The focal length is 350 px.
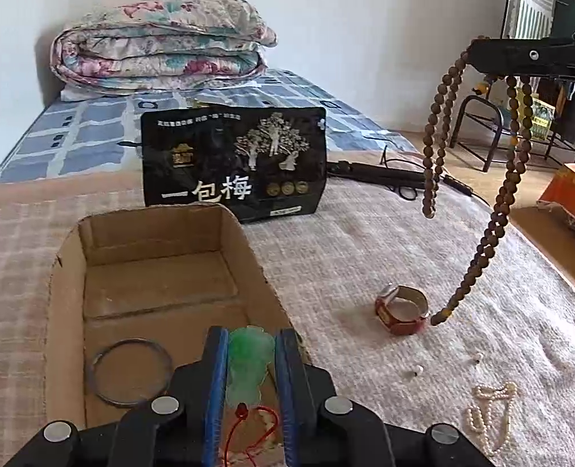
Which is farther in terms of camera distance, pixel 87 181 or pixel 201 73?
pixel 201 73

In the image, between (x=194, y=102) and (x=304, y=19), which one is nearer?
(x=194, y=102)

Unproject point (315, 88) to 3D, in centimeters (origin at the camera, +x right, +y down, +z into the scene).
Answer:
(12.0, -56.6, 129.4)

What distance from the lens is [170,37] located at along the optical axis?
945 millimetres

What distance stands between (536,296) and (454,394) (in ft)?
0.859

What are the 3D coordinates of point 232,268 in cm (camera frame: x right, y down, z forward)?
(-5.6, 3.6, 35.5)

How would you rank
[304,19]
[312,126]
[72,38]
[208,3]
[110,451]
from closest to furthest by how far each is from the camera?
[110,451] → [312,126] → [72,38] → [208,3] → [304,19]

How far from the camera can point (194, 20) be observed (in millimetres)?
918

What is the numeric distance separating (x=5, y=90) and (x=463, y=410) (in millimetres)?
1010

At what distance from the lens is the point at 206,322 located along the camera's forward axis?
0.310 metres

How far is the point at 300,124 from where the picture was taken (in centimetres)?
43.2

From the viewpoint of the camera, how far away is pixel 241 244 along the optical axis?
1.090ft

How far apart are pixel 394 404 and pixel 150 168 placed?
1.135ft

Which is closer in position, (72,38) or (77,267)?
(77,267)

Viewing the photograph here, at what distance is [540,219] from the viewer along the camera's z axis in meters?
1.432

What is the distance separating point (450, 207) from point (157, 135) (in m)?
0.495

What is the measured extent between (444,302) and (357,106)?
1.720m

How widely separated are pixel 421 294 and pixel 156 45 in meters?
1.038

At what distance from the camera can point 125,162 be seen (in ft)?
1.898

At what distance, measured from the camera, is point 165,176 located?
0.378 metres

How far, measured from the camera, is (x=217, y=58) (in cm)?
106.2

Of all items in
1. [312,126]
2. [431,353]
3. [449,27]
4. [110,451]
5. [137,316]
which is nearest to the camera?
[110,451]

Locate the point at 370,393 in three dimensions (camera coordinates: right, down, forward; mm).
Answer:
(74, 136, 276)
